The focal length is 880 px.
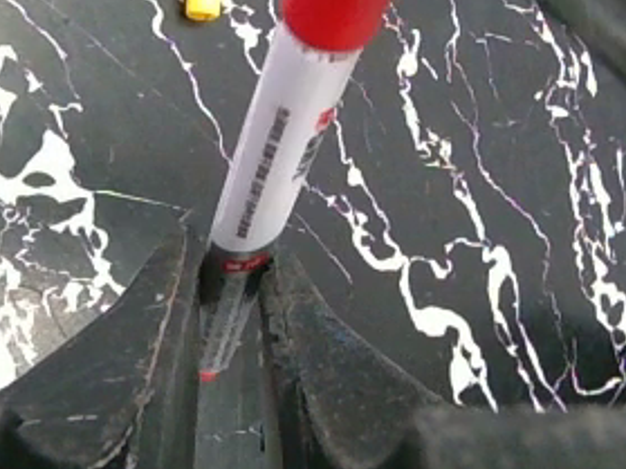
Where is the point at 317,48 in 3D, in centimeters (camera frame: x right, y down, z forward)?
(0.0, -2.0, 9.1)

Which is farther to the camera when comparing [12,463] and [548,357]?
[548,357]

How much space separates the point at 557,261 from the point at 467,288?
6.4 cm

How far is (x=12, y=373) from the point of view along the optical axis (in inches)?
9.41

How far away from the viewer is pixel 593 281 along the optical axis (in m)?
0.437

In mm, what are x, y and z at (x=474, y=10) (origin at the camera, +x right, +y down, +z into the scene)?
(70, -98, 384)

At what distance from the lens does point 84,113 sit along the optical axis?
0.262 metres

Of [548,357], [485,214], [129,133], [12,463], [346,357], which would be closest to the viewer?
[12,463]

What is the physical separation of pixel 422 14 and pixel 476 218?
89 millimetres

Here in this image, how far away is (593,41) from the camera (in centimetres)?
7.9

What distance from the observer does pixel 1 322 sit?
24.5 centimetres

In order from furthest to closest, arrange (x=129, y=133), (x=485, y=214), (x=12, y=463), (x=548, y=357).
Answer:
(x=548, y=357)
(x=485, y=214)
(x=129, y=133)
(x=12, y=463)

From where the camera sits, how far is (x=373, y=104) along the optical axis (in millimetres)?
342

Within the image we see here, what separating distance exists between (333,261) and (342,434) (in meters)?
0.254

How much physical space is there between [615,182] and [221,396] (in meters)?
0.253

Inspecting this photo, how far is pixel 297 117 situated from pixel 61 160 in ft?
0.564

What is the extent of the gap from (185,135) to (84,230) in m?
0.047

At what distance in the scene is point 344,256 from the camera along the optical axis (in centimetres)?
33.1

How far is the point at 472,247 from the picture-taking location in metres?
0.379

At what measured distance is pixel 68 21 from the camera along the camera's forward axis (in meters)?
0.258

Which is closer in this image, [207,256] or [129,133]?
[207,256]

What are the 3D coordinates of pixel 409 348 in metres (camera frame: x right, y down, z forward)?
(0.037, 0.044, 0.352)
